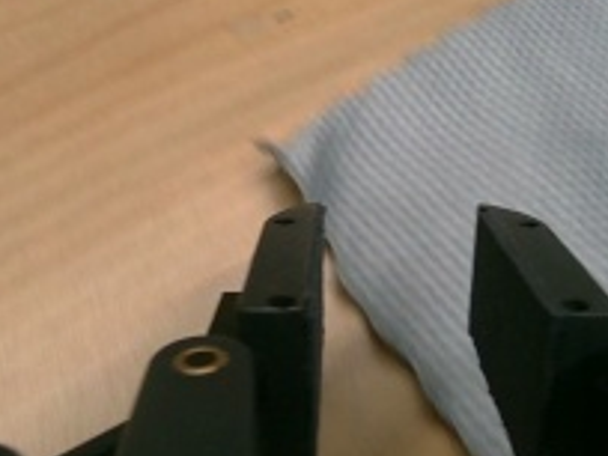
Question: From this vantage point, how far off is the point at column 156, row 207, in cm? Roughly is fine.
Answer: 13 cm.

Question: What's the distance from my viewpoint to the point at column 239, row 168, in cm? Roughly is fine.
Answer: 14 cm.

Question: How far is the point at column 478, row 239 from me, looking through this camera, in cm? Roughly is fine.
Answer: 9 cm.

